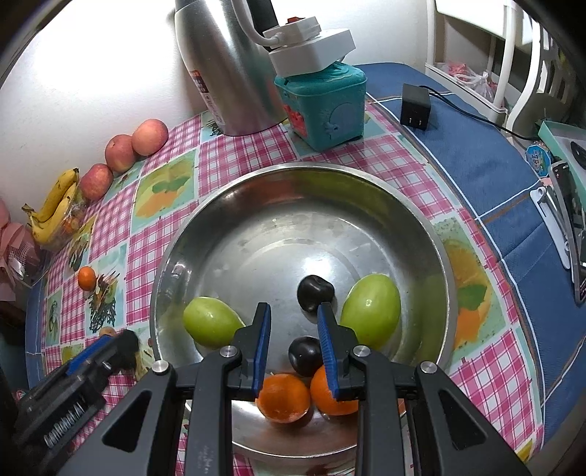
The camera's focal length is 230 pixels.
Q1. From where this photo was taken, how far away is pixel <221, 366>?
(A) 12 centimeters
(B) 7 centimeters
A1. B

Q2. how far apart pixel <399, 183> and pixel <221, 366>
(A) 47 centimeters
(B) 22 centimeters
A2. B

Q3. Between pixel <438, 279> and pixel <175, 322>, what's the distance?
(A) 21 centimeters
(B) 10 centimeters
A3. A

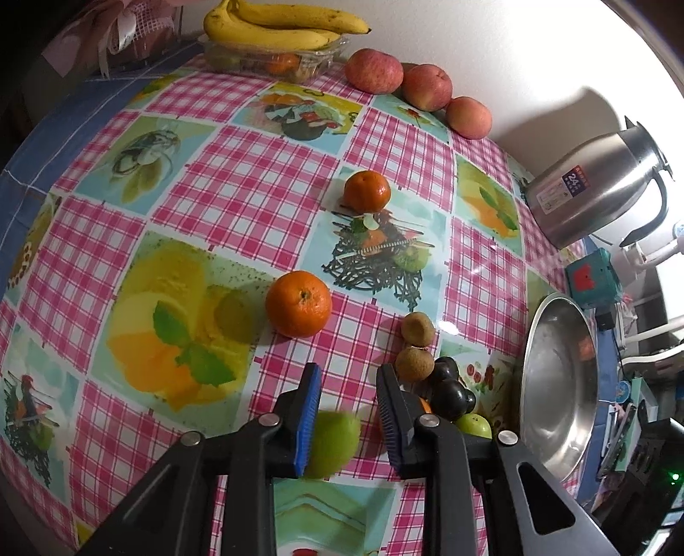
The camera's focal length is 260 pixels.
Q4. From where this photo was taken, how far away is pixel <477, 445>?
(A) 7 centimeters
(B) 13 centimeters
(C) 3 centimeters
(D) 2 centimeters
A4. A

Q5. how far apart pixel <482, 251> and pixel <335, 400>
(A) 21 centimeters
(B) 13 centimeters
A5. A

Q6. Between pixel <443, 369> and pixel <477, 445>, what's the distance?
(A) 21 centimeters
(B) 11 centimeters
(C) 40 centimeters
(D) 75 centimeters
A6. B

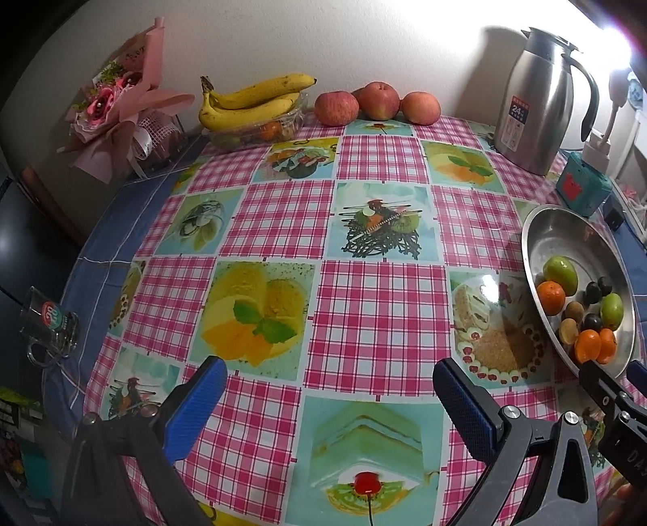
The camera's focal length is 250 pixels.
Q7. From where this photo was taken, how far away is pixel <476, 198>?
(A) 8 centimeters
(B) 4 centimeters
(C) 27 centimeters
(D) 14 centimeters
A7. C

Q8. how far apart pixel <150, 221> and pixel <476, 198>
(A) 50 centimeters
(B) 12 centimeters
(C) 25 centimeters
(D) 102 centimeters
A8. A

Q9. Between pixel <481, 156> and pixel <212, 309>, what's the distance?
(A) 26 centimeters
(B) 45 centimeters
(C) 15 centimeters
A9. B

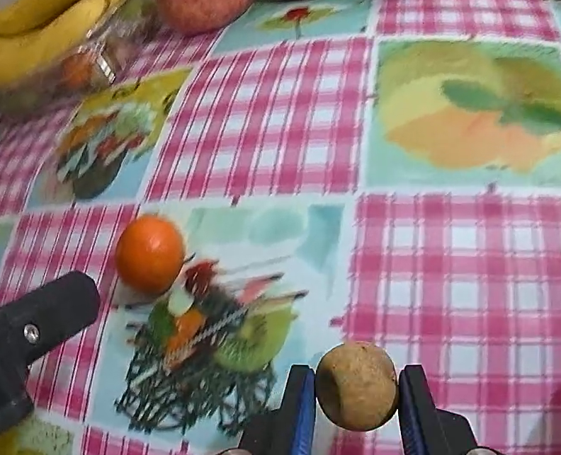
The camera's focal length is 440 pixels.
Q10. From where this photo was taken, how far away is pixel <93, 169>?
(A) 28 centimeters
(B) 58 centimeters
A10. A

Q11. how far apart pixel <93, 169> and pixel <334, 325>
(A) 10 centimeters
(B) 20 centimeters
A11. B

Q12. Between pixel <398, 338> and pixel <547, 278>, what's the distance?
(A) 15 centimeters
(B) 31 centimeters
(C) 7 centimeters
A12. C

